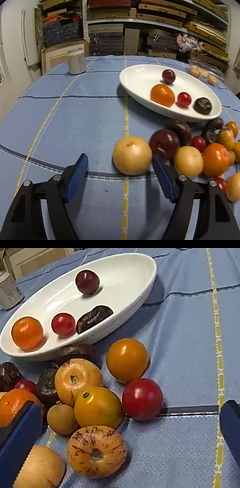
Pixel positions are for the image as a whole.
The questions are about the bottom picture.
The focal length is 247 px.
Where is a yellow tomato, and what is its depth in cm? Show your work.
Location: (98, 407)
Edge pixels: (73, 406), (122, 408)
Size in pixels = sqrt((122 - 73)**2 + (408 - 406)**2) = 49 px
Actual size ~ 3.7 cm
Depth = focal length * actual size / size in pixels = 247 * 3.7 / 49 = 18.7 cm
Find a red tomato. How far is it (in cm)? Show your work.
Location: (142, 398)
Edge pixels: (140, 378), (144, 421)
Size in pixels = sqrt((144 - 140)**2 + (421 - 378)**2) = 43 px
Actual size ~ 3.2 cm
Depth = focal length * actual size / size in pixels = 247 * 3.2 / 43 = 18.4 cm
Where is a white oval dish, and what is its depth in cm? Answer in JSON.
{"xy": [134, 275], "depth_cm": 37.8}
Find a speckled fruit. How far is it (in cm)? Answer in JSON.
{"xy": [96, 450], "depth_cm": 14.8}
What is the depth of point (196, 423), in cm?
16.7
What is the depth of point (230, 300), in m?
0.26
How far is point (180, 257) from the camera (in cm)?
39.7
